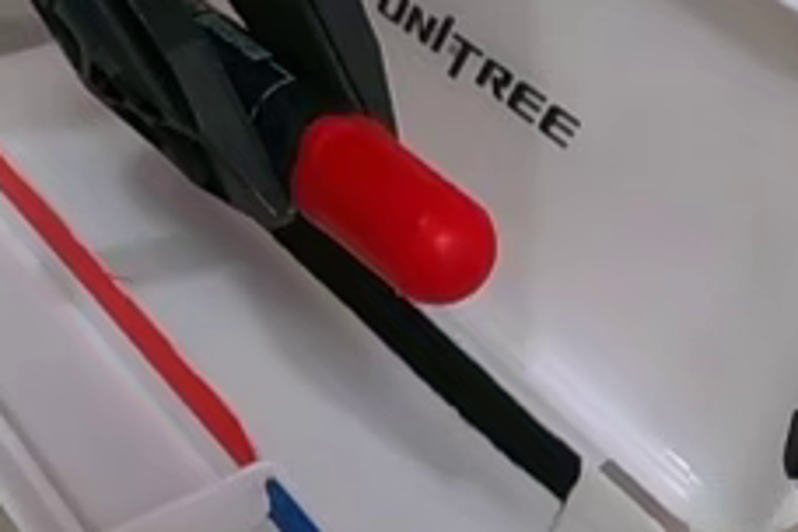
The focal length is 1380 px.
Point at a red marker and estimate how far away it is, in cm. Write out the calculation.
Location: (369, 194)
Endpoints: (357, 254), (429, 164)
Apparent span = sqrt((429 - 357)**2 + (254 - 164)**2) = 115 px
Real span ~ 1.6 cm
Depth = focal length * real span / apparent span = 1380 * 1.6 / 115 = 19.2 cm
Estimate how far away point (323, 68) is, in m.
0.22
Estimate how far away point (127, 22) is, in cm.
22.1
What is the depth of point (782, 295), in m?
0.20
